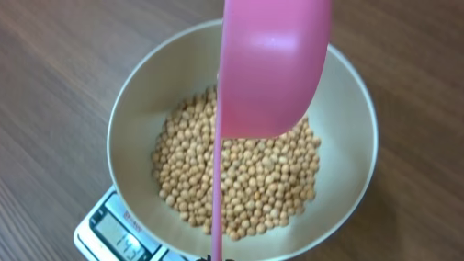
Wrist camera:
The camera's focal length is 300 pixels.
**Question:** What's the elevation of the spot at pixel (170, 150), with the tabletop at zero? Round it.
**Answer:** 6cm

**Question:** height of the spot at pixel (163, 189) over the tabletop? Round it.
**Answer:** 6cm

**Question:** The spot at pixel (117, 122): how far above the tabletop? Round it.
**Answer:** 10cm

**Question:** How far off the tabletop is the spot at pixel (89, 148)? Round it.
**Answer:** 0cm

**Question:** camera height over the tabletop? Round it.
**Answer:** 27cm

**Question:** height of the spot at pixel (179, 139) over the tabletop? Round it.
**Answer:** 6cm

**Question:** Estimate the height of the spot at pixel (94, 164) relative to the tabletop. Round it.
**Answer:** 0cm

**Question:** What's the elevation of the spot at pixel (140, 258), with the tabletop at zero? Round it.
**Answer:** 2cm

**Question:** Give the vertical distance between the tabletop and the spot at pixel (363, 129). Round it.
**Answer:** 10cm

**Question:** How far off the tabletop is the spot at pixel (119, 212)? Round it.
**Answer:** 2cm

